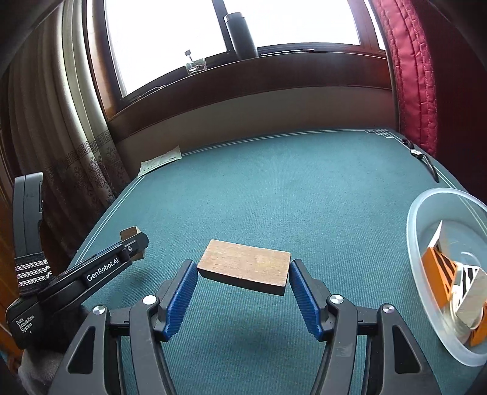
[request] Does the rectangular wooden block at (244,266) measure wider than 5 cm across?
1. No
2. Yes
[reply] 1
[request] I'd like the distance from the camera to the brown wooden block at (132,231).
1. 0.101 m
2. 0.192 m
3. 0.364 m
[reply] 2
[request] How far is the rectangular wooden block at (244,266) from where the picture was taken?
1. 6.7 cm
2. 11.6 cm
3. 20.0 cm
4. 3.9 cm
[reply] 2
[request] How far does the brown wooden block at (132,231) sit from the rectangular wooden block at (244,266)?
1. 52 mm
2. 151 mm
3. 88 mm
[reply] 2
